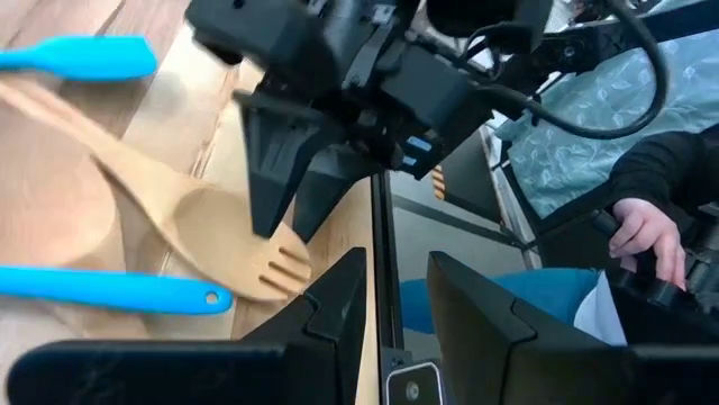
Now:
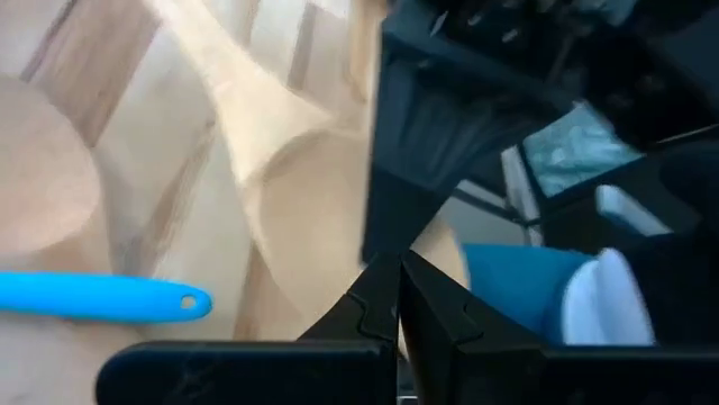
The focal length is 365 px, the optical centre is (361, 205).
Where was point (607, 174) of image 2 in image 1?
[595, 190]
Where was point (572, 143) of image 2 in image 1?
[559, 163]
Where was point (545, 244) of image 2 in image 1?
[543, 264]
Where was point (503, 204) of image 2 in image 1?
[499, 228]
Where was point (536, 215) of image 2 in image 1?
[532, 237]
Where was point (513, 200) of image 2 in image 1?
[510, 224]
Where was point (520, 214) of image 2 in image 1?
[518, 237]
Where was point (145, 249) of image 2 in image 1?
[155, 252]
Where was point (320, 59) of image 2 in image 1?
hidden
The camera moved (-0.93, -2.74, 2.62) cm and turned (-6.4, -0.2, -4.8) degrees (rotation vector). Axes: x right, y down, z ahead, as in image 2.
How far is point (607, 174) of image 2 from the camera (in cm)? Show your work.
Same point in image 1: (595, 190)
Lens distortion: small
Corrected for the turn = (595, 190) rotated by (6.4, 0.2, 4.8) degrees = (601, 169)
Shift in x = 601 − 607 = -6 px, too small to triangulate
Depth ≈ 173.7 cm
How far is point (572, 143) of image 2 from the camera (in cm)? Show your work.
Same point in image 1: (559, 163)
Lens distortion: small
Corrected for the turn = (559, 163) rotated by (6.4, 0.2, 4.8) degrees = (569, 138)
Shift in y = 138 − 143 = -5 px, too small to triangulate
Depth ≈ 190.0 cm
